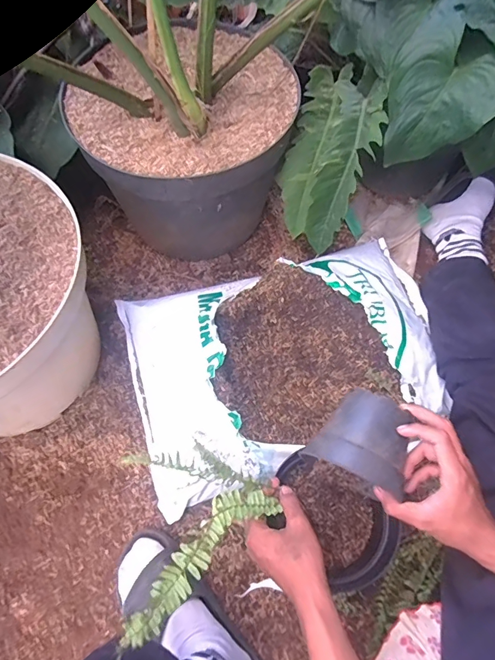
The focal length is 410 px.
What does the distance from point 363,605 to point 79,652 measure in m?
0.399

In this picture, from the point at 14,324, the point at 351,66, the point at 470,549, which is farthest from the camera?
the point at 351,66

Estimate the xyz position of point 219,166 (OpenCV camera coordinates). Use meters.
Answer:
(-0.040, -0.235, 0.595)

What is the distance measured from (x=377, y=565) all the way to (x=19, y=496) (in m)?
0.541

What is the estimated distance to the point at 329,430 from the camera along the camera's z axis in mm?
479

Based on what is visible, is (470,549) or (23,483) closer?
(470,549)

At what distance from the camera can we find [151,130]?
2.039ft

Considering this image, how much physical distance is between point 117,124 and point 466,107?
490 mm

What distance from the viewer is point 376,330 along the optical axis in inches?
26.63

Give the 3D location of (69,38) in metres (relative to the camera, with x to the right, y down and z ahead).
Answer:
(-0.371, -0.607, 0.863)

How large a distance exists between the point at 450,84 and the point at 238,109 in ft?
0.988

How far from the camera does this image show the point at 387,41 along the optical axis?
0.568m

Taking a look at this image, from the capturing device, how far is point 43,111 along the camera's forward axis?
0.786m

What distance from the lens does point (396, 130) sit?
587 mm

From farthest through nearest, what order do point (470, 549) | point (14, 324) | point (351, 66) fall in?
point (351, 66) → point (14, 324) → point (470, 549)

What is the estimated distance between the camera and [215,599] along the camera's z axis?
23.20 inches

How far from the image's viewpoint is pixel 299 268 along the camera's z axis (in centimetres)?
71.1

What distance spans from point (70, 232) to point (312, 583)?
19.66 inches

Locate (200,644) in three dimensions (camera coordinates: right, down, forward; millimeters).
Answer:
(-55, 368, 484)

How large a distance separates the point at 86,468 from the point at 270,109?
0.642 meters

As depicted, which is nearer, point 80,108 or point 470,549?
point 470,549

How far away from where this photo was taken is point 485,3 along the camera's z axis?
53.2 centimetres

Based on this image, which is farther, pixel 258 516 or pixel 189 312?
pixel 189 312
